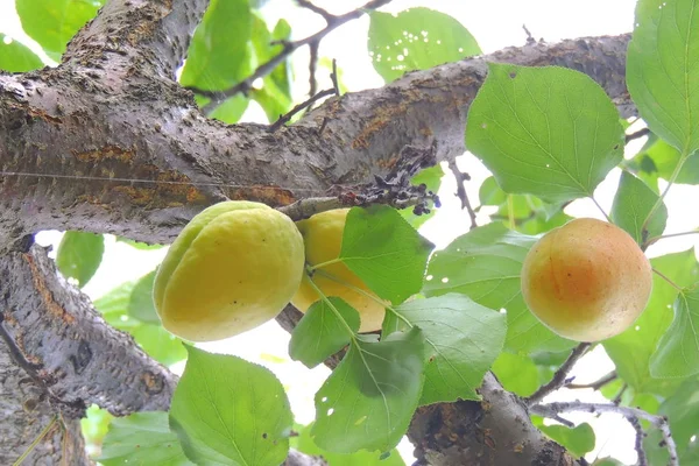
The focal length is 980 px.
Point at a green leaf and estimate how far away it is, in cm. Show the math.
Pixel: (544, 131)
Edges: (471, 104), (620, 161)
Size in pixels = √((620 - 471)² + (161 - 104)²) = 160 px
Physical size ≈ 5.3 cm
Depth = focal length · physical size / size in pixels = 980 · 5.3 / 160 = 32.5 cm
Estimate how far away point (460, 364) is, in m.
0.302
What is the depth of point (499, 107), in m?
0.321
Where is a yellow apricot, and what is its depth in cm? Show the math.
Pixel: (228, 272)
Edges: (162, 322), (292, 223)
Size in pixels = √((292 - 162)² + (322 - 223)²) = 163 px
Physical size ≈ 4.7 cm
Depth = focal length · physical size / size in pixels = 980 · 4.7 / 163 = 28.3 cm
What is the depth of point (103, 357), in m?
0.391
